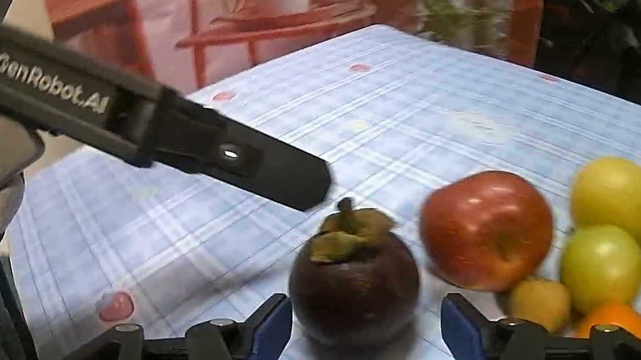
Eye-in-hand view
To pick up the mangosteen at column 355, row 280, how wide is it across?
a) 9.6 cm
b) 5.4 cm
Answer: b
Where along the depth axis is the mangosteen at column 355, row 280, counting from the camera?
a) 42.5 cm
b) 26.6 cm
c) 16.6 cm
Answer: c
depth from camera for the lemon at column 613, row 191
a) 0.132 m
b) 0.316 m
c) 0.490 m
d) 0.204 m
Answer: d
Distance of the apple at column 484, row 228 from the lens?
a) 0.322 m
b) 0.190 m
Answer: b
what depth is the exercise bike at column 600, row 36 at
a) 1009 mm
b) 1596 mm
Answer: a
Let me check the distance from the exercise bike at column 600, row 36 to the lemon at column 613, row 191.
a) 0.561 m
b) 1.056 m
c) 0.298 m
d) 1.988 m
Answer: b
